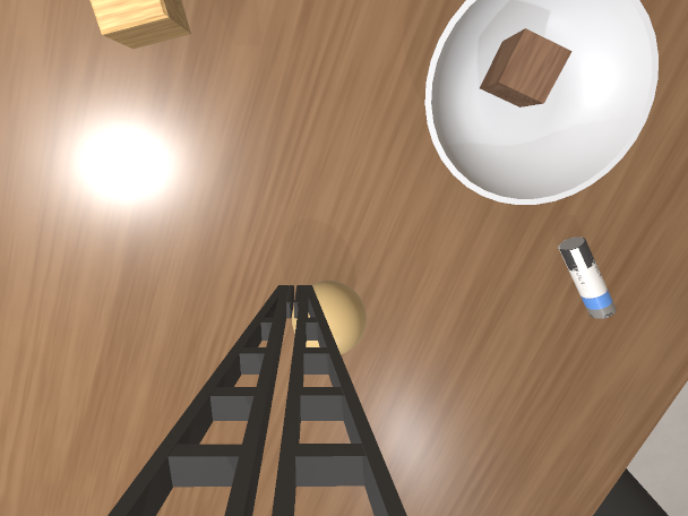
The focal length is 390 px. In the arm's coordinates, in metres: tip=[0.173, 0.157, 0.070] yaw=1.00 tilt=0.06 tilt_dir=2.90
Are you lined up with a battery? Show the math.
Battery: at (587, 277)
Going straight down, the gripper lands at: (308, 233)
Gap right in the image ≈ 0.161 m
Gap up in the image ≈ -0.021 m
Image right, in the arm's axes = (cos(yaw), sin(yaw)) = (cos(1.00), sin(1.00)) = (0.540, 0.841)
Image up, in the arm's axes = (-sin(yaw), cos(yaw)) = (-0.841, 0.540)
Move = gap right × image right + gap up × image up = 0.161 × (0.540, 0.841) + (-0.021) × (-0.841, 0.540) = (0.105, 0.124) m
Target = tip + move = (0.173, 0.157) + (0.105, 0.124) = (0.278, 0.281) m
Distance to move = √(0.105² + 0.124²) = 0.162 m
Lined up (within 0.02 m)? 0.162 ≥ 0.02, so no
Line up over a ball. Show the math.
Ball: at (340, 314)
Going straight down, the gripper lands at: (308, 233)
Gap right in the image ≈ 0.018 m
Gap up in the image ≈ -0.034 m
Image right, in the arm's axes = (cos(yaw), sin(yaw)) = (cos(1.00), sin(1.00)) = (0.540, 0.841)
Image up, in the arm's axes = (-sin(yaw), cos(yaw)) = (-0.841, 0.540)
Move = gap right × image right + gap up × image up = 0.018 × (0.540, 0.841) + (-0.034) × (-0.841, 0.540) = (0.038, -0.003) m
Target = tip + move = (0.173, 0.157) + (0.038, -0.003) = (0.211, 0.154) m
Distance to move = √(0.038² + (-0.003)²) = 0.038 m
Lined up already (within 0.02 m)? 0.038 ≥ 0.02, so no
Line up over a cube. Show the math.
Cube: at (137, 7)
Going straight down, the gripper lands at: (308, 233)
Gap right in the image ≈ -0.074 m
Gap up in the image ≈ 0.110 m
Image right, in the arm's axes = (cos(yaw), sin(yaw)) = (cos(1.00), sin(1.00)) = (0.540, 0.841)
Image up, in the arm's axes = (-sin(yaw), cos(yaw)) = (-0.841, 0.540)
Move = gap right × image right + gap up × image up = -0.074 × (0.540, 0.841) + 0.110 × (-0.841, 0.540) = (-0.132, -0.003) m
Target = tip + move = (0.173, 0.157) + (-0.132, -0.003) = (0.041, 0.154) m
Distance to move = √((-0.132)² + (-0.003)²) = 0.132 m
Lined up already (within 0.02 m)? 0.132 ≥ 0.02, so no
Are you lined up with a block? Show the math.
Block: at (525, 69)
Going straight down, the gripper lands at: (308, 233)
Gap right in the image ≈ 0.103 m
Gap up in the image ≈ 0.086 m
Image right, in the arm's axes = (cos(yaw), sin(yaw)) = (cos(1.00), sin(1.00)) = (0.540, 0.841)
Image up, in the arm's axes = (-sin(yaw), cos(yaw)) = (-0.841, 0.540)
Move = gap right × image right + gap up × image up = 0.103 × (0.540, 0.841) + 0.086 × (-0.841, 0.540) = (-0.017, 0.133) m
Target = tip + move = (0.173, 0.157) + (-0.017, 0.133) = (0.156, 0.290) m
Distance to move = √((-0.017)² + 0.133²) = 0.134 m
Lined up (within 0.02 m)? 0.134 ≥ 0.02, so no
